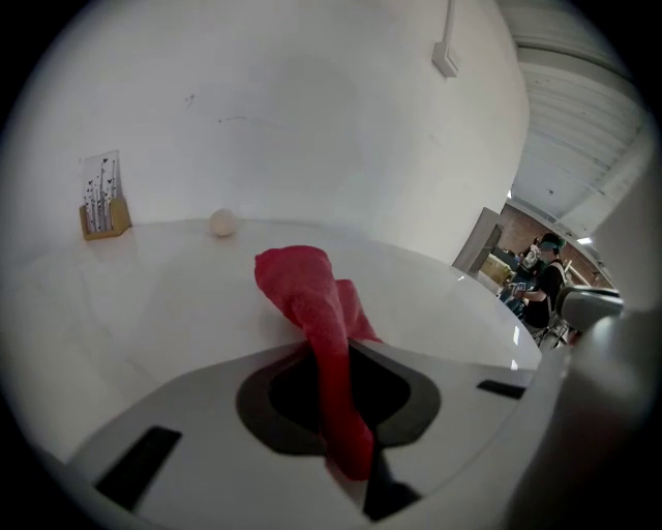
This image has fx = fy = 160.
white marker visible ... No
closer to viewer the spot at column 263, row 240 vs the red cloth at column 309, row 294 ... red cloth at column 309, row 294
